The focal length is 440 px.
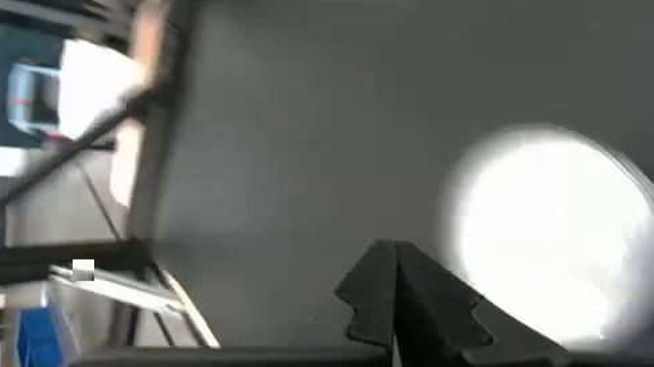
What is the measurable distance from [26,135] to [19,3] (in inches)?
23.95

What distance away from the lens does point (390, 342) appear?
0.061 m

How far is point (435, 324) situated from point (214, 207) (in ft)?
1.305

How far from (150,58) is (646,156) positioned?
503mm

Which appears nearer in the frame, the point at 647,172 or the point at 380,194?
the point at 647,172

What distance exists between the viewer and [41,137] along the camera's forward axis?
7.224 ft

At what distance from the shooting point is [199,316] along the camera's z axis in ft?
1.551

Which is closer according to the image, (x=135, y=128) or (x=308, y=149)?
(x=308, y=149)

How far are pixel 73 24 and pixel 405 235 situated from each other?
8.113 feet

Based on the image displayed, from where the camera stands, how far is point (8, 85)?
206.0cm

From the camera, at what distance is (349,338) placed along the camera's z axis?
0.060 m

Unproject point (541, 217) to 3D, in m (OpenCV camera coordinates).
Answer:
(0.101, 0.016, 0.199)

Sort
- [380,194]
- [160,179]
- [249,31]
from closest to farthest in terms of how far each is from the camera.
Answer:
[380,194], [249,31], [160,179]

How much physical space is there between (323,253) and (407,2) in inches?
7.02

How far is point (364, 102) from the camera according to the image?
288 mm

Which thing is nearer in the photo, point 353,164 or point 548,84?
point 548,84

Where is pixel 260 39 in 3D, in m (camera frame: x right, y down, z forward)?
(-0.057, -0.125, 0.382)

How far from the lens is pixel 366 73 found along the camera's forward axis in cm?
28.5

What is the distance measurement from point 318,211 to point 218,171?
0.154 metres

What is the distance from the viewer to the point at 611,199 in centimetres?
17.6

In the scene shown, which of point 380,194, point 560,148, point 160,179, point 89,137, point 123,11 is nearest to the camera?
point 560,148

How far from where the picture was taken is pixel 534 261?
0.202 meters

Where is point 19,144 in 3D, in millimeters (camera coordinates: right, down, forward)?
(-1481, -189, 2180)
